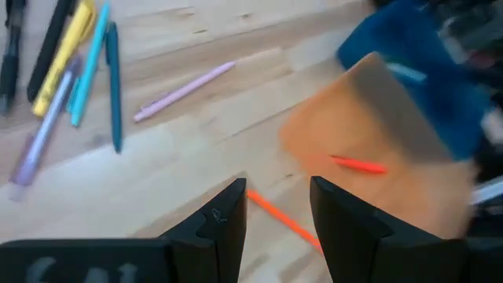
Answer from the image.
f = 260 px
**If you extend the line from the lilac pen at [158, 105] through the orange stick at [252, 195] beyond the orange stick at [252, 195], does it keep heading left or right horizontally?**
right

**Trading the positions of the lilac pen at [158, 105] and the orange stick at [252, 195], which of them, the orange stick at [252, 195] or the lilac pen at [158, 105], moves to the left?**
the orange stick

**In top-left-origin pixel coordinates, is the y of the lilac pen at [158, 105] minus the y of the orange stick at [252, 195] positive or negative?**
negative

